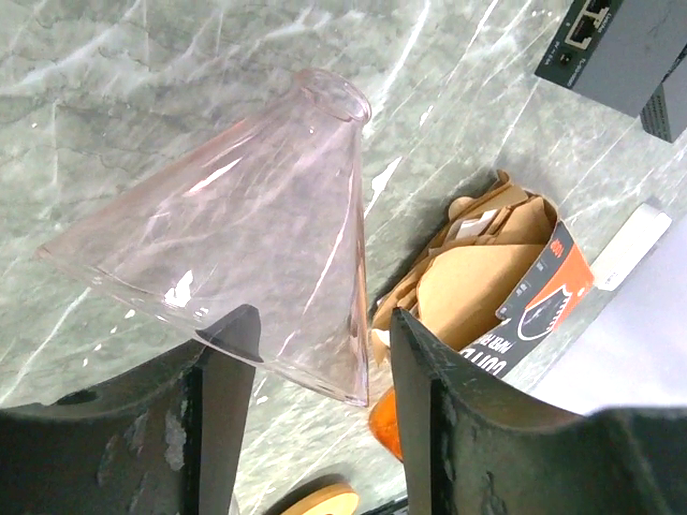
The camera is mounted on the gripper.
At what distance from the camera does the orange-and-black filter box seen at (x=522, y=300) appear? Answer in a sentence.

I'd say 29.7 cm.

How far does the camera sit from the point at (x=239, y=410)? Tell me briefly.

About 12.1 cm from the camera.

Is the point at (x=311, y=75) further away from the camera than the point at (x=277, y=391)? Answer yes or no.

No

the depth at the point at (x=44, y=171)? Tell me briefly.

Roughly 14.7 cm from the viewpoint.

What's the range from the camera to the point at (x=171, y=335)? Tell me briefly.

22.1 cm or so.

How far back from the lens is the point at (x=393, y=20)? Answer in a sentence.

Its depth is about 18.8 cm.

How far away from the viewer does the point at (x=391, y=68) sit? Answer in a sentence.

It's 20.1 cm away.

